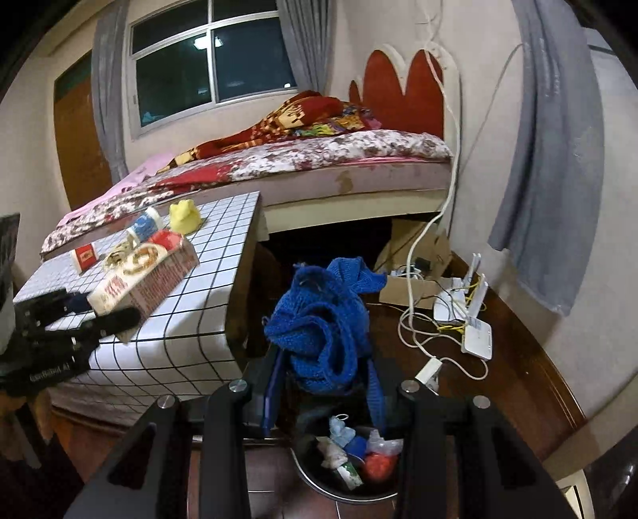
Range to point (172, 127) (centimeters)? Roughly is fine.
It's about 160 centimeters away.
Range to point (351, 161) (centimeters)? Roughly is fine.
It's about 73 centimeters away.
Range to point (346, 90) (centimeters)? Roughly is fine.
It's about 168 centimeters away.
